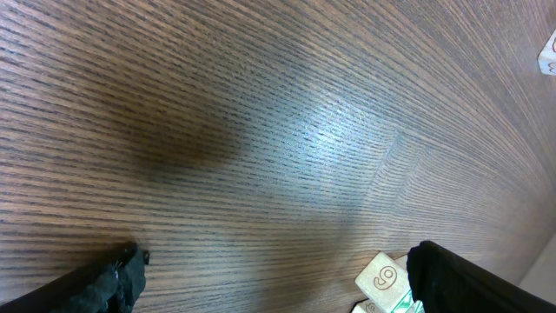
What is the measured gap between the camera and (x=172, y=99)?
0.278 ft

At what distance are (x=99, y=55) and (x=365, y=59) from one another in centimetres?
9.8

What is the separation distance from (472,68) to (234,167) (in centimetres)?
16.3

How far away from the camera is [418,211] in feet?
0.690

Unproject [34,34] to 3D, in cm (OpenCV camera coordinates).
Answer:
(-5.6, -2.8, 6.4)

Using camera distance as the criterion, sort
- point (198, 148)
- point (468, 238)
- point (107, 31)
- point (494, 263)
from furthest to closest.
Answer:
1. point (494, 263)
2. point (468, 238)
3. point (198, 148)
4. point (107, 31)

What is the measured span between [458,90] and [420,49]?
55mm

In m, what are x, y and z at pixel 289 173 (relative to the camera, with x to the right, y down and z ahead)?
(0.005, 0.007, 0.123)

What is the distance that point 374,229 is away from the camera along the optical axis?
0.184 meters

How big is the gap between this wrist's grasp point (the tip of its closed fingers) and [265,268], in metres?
0.049

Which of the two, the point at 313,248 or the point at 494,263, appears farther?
the point at 494,263

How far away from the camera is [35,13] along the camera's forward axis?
62mm

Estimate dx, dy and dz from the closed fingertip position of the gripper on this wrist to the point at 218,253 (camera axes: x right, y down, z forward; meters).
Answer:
(-0.025, 0.007, 0.024)

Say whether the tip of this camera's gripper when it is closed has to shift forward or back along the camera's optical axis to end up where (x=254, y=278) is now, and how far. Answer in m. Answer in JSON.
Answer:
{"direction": "forward", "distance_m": 0.043}

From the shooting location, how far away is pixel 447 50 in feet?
0.497

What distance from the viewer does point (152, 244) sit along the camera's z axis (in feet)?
0.329

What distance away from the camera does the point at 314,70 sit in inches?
4.29

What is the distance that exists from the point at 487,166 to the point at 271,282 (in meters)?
0.230

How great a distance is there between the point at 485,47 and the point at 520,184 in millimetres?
271

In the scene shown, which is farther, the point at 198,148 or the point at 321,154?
the point at 321,154

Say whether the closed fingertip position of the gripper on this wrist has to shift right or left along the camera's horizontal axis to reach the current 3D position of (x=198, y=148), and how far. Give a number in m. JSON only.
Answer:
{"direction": "left", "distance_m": 0.026}

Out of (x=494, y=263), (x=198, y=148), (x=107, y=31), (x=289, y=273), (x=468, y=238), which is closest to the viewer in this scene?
(x=107, y=31)

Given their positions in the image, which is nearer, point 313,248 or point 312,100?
point 312,100

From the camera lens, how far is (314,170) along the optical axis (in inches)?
5.15

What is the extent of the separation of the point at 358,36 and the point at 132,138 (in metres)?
0.093

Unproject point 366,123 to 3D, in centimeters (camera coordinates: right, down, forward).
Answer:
(4.3, -1.6, 13.7)

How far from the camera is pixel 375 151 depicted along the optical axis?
0.151 metres
